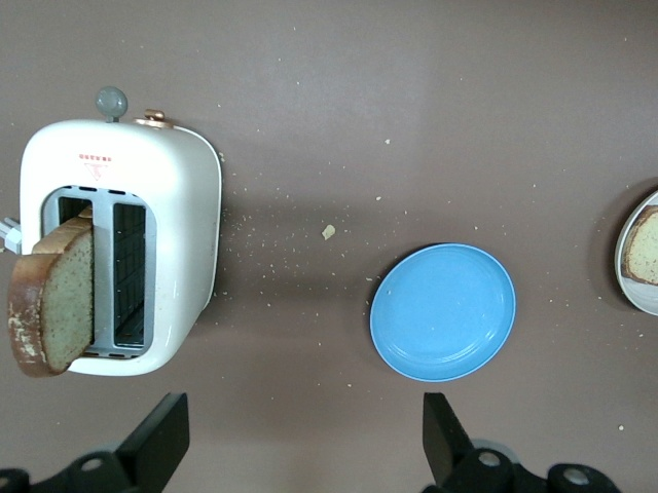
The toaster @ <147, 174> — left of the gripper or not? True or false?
true
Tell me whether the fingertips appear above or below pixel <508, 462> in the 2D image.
above
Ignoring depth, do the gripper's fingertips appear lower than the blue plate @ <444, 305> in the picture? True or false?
true
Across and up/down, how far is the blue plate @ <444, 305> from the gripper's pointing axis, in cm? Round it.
right 16, then down 4
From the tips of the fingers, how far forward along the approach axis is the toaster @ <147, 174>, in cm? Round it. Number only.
16
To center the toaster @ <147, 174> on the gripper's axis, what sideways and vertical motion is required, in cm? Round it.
left 14, then up 11
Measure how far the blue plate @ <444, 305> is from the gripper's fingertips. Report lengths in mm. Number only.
410
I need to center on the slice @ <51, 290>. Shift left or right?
left
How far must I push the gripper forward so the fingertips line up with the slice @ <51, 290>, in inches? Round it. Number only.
4
